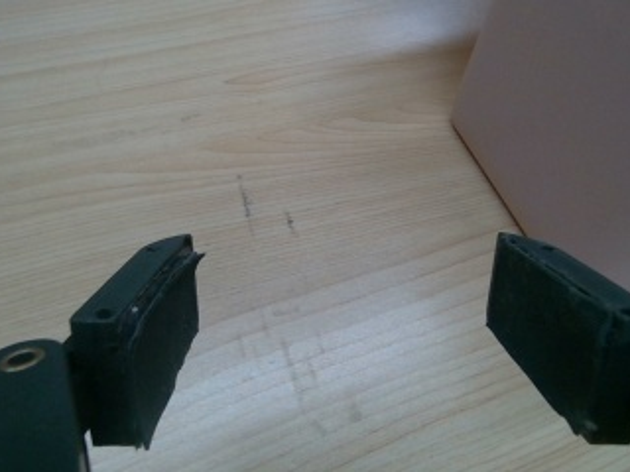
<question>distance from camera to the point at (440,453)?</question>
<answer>180 mm</answer>
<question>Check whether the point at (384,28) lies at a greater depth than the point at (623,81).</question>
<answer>Yes</answer>
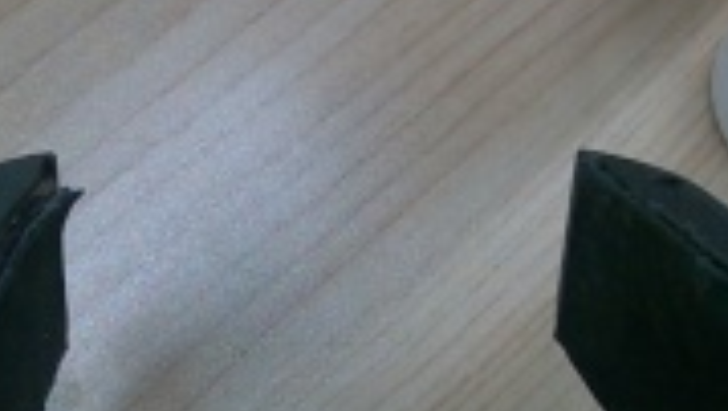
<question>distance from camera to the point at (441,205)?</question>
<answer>157 mm</answer>
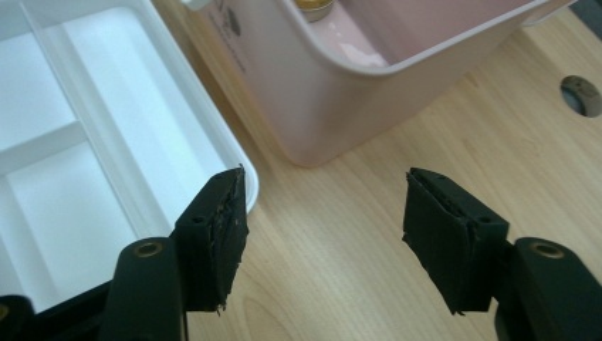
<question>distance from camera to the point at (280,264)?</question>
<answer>213 mm</answer>
